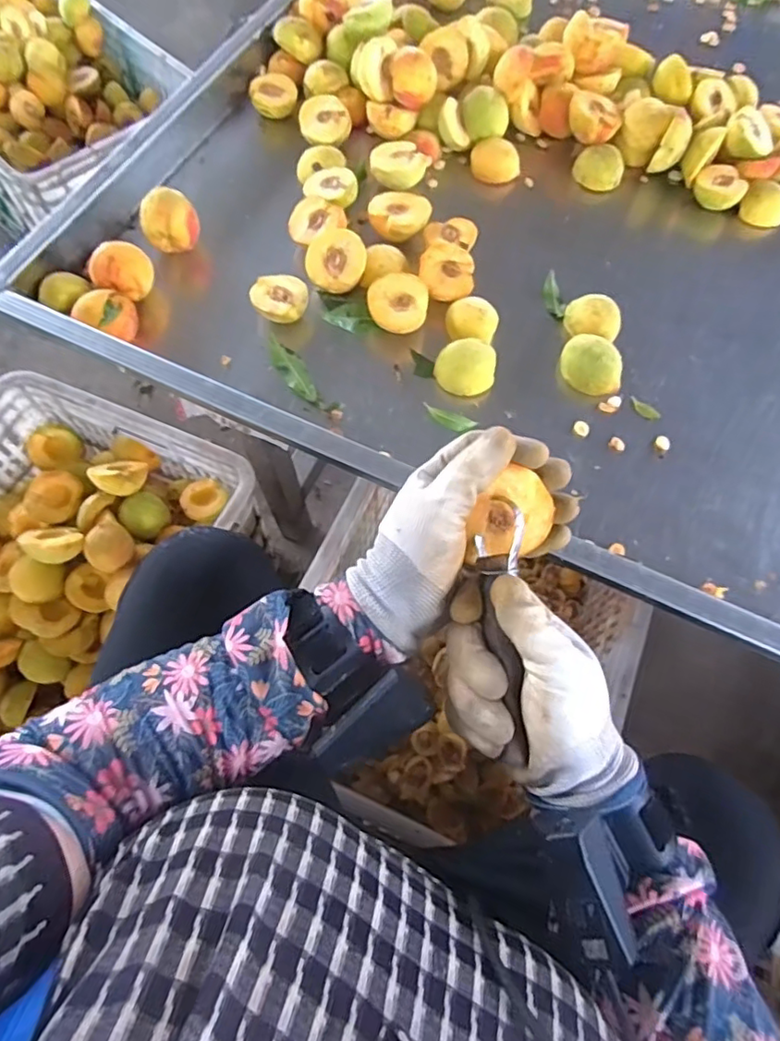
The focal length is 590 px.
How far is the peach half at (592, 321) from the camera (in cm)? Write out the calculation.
Opposite edges: (562, 319), (621, 318)
Actual span ≈ 6.2 cm
Apparent span = √((621 - 562)² + (319 - 318)²) = 59 px
Depth = focal length × actual span / apparent span = 590 × 6.2 / 59 = 62.0 cm
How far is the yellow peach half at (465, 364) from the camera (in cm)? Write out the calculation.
Opposite edges: (433, 368), (496, 368)
Actual span ≈ 6.2 cm
Apparent span = 496 - 433 = 63 px
Depth = focal length × actual span / apparent span = 590 × 6.2 / 63 = 58.1 cm
